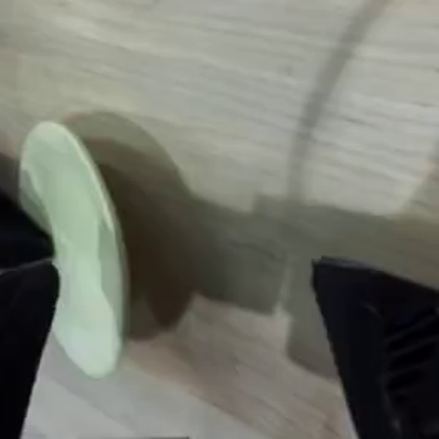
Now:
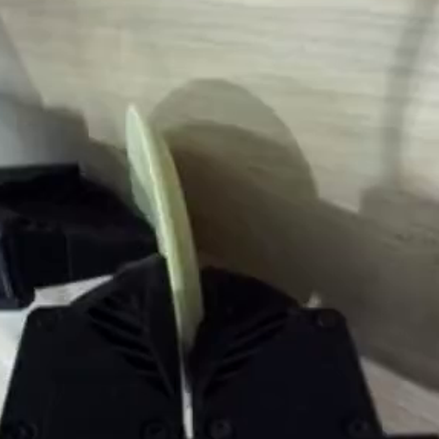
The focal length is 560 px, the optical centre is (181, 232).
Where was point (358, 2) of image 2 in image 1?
[213, 61]
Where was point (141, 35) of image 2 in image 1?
[41, 62]
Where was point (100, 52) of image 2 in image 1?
[2, 71]
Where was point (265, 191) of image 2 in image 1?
[137, 205]
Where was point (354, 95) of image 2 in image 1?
[208, 132]
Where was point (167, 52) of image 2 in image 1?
[62, 79]
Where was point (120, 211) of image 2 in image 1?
[10, 214]
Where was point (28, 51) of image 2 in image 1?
out of view
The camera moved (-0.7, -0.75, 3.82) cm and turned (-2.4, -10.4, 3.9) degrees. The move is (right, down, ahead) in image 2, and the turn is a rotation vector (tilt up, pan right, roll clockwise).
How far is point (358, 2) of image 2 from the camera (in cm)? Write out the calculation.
Same point in image 1: (213, 61)
Lens distortion: small
With the camera's turn undone = (213, 61) rotated by (2.4, 10.4, -3.9) degrees = (305, 25)
Parallax in x = 305 − 358 = -53 px
Pixels from centre = 305 − 181 = 124 px
Depth = (focal length × move right − pixels from centre × move ahead) ÷ parallax = (560 × (-0.7) − 124 × 3.82) ÷ (-53) = (-392 − 473.68) ÷ (-53) = -865.68 ÷ (-53) = 16.3 cm
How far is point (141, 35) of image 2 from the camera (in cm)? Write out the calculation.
Same point in image 1: (41, 62)
Lens distortion: small
With the camera's turn undone = (41, 62) rotated by (2.4, 10.4, -3.9) degrees = (133, 48)
Parallax in y = 48 − 35 = 13 px
Pixels from centre = 48 − 232 = -184 px
Depth = (focal length × move down − pixels from centre × move ahead) ÷ parallax = (560 × (-0.75) − (-184) × 3.82) ÷ 13 = (-420 − (-702.88)) ÷ 13 = 282.88 ÷ 13 = 21.8 cm
